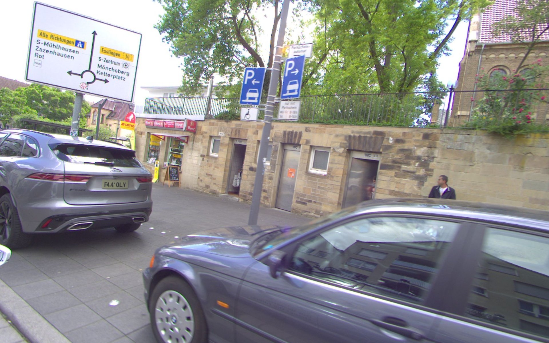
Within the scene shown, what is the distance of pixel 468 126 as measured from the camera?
7.73 metres

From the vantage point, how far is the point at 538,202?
5.98m

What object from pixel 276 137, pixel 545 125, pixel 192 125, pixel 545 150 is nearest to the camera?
pixel 545 150

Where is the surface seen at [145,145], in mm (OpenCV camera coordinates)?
(-7455, -1853, 16161)

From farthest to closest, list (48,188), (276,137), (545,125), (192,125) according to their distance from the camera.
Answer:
(192,125) → (276,137) → (545,125) → (48,188)

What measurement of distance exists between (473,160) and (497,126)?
961 millimetres

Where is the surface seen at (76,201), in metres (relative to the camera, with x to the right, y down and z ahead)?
(-2.69, 0.29, 3.81)

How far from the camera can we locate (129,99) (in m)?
8.08

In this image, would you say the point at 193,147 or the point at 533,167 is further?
the point at 193,147

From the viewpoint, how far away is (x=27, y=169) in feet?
12.1

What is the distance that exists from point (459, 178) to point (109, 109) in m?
73.4

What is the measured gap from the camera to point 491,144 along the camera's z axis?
6.53m

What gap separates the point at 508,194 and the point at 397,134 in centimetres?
280

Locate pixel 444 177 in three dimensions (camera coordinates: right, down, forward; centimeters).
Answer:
(393, -3, 657)

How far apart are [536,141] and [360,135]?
3.91 m

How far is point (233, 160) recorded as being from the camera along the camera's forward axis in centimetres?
1243

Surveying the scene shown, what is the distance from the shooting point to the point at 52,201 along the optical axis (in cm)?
363

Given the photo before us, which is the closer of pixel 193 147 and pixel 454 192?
pixel 454 192

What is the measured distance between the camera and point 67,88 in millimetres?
7618

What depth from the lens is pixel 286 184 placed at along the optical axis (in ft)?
33.7

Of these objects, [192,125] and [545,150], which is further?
[192,125]

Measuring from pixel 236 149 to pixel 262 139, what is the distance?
2.22 meters

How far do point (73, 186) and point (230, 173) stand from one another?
27.6 ft
